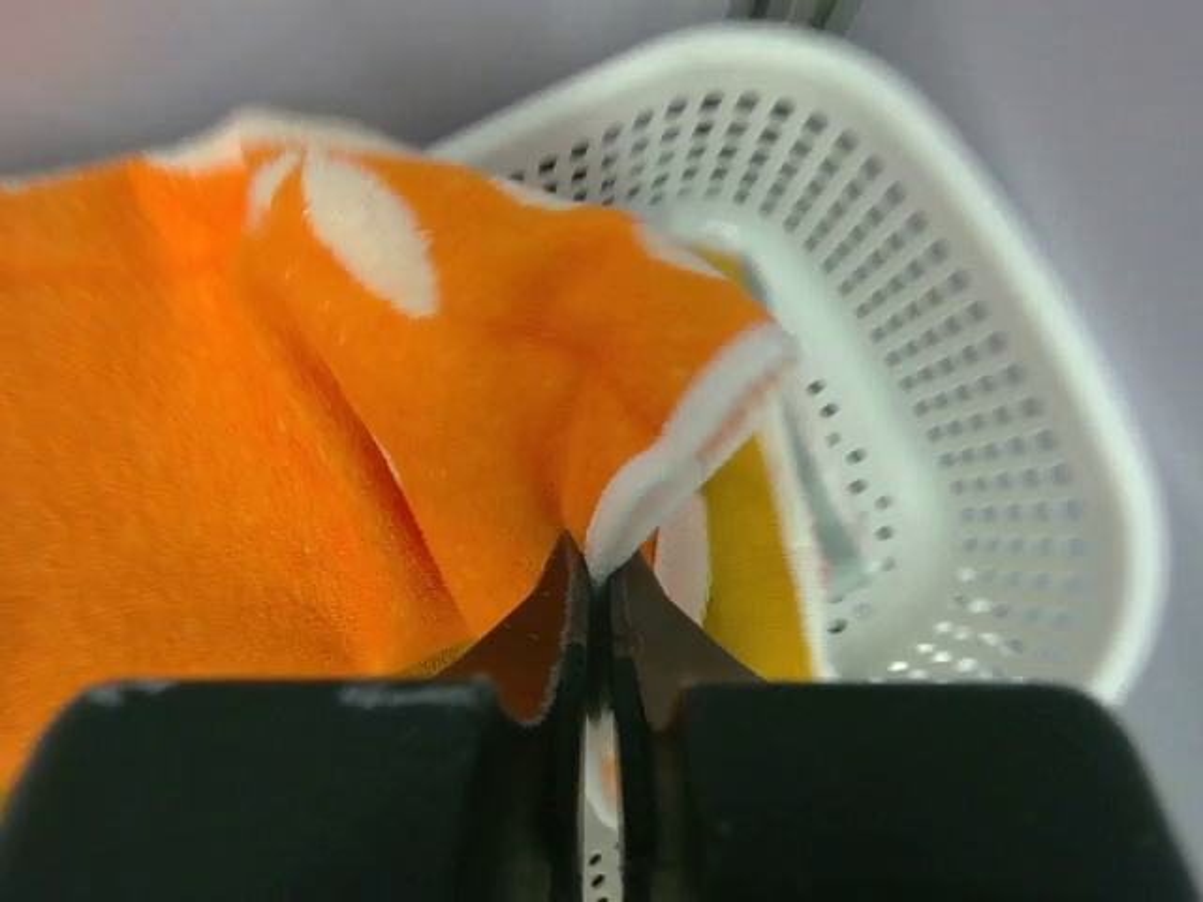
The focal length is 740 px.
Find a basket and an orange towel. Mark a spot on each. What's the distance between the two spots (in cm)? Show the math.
Basket: at (991, 465), depth ≈ 25.8 cm
Orange towel: at (324, 371), depth ≈ 17.7 cm
Offset in the image plane ≈ 20.4 cm
Depth offset = 25.8 - 17.7 = 8.1 cm
Straight-line distance = sqrt(offset in the image plane^2 + depth offset^2) = sqrt(20.4^2 + 8.1^2) = 21.9 cm
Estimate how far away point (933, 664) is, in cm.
26.9
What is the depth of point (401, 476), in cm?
16.5
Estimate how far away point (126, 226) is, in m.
0.18
